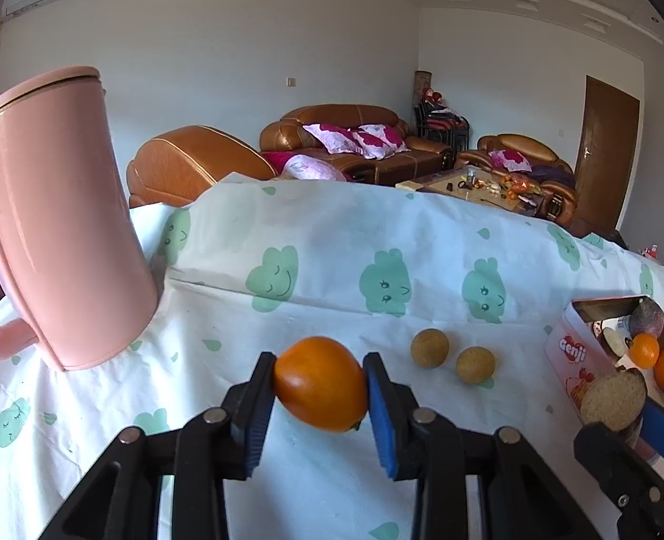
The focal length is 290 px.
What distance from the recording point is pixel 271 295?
0.238 meters

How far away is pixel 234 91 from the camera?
197.5 centimetres

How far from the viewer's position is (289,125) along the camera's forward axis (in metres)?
2.238

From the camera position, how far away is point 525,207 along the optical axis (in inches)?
59.27

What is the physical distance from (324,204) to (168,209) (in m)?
0.169

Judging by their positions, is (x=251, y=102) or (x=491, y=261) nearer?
(x=491, y=261)

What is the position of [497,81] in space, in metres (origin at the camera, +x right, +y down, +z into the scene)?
(2.348, -2.690, 2.973)

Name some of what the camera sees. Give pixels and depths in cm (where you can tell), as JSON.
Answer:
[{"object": "round orange fruit", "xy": [320, 383], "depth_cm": 9.5}, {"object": "tablecloth", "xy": [327, 257], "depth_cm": 24.8}, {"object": "tall pink plastic jug", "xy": [57, 229]}]

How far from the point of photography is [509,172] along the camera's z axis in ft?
8.727

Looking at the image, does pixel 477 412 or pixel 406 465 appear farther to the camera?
pixel 477 412

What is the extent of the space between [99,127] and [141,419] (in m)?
0.198

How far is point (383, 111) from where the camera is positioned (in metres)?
3.085

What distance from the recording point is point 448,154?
3195mm

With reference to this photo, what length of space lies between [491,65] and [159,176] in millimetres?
4331

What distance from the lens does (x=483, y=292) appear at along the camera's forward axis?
0.235 m

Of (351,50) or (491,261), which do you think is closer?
(491,261)

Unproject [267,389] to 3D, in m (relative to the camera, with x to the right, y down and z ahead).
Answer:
(-0.023, 0.042, 0.095)

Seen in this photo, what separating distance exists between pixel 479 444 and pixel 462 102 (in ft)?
15.232
